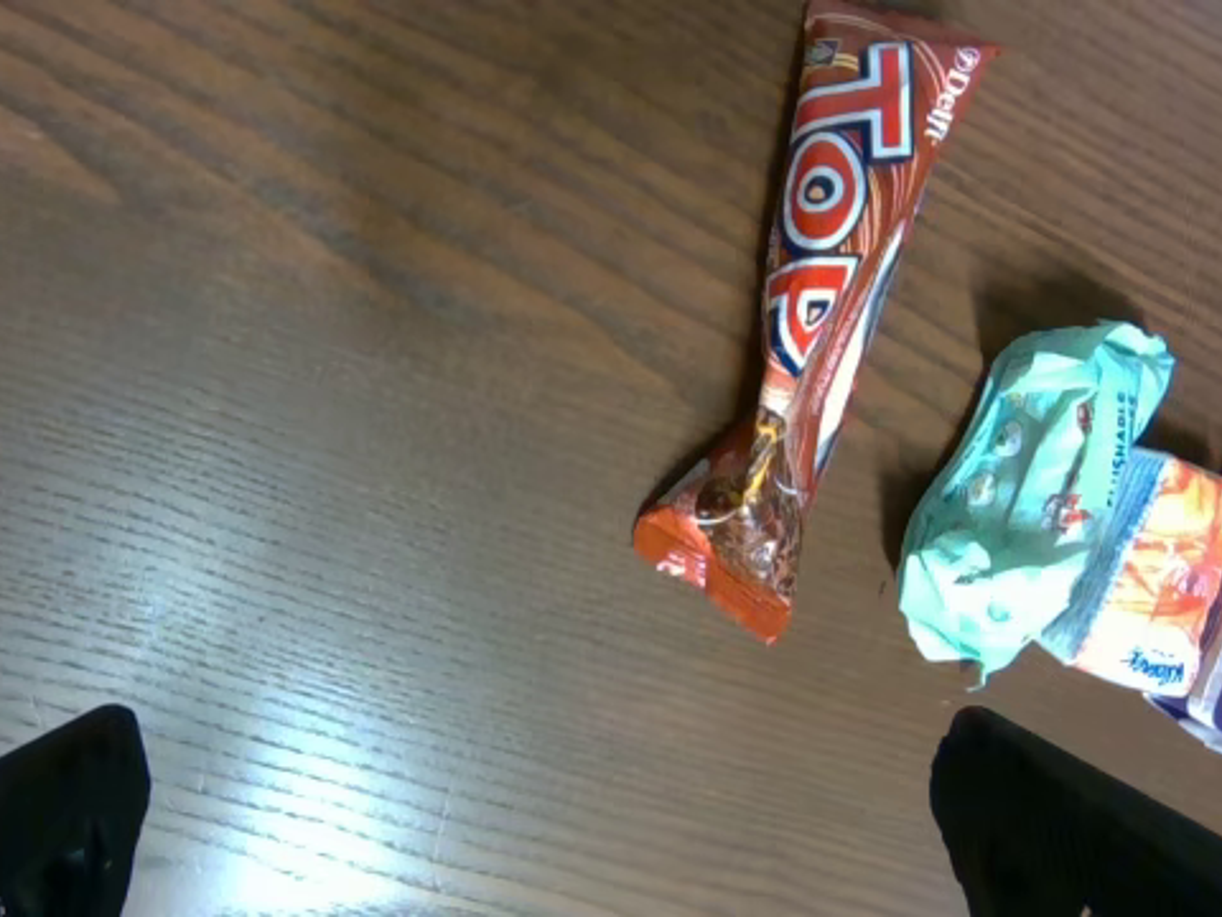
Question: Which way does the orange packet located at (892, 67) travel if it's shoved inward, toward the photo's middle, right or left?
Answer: left

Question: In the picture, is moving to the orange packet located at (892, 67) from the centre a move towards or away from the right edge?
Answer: towards

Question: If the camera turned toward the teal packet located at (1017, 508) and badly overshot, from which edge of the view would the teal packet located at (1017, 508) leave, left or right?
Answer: left

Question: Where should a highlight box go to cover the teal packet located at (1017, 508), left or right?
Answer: right

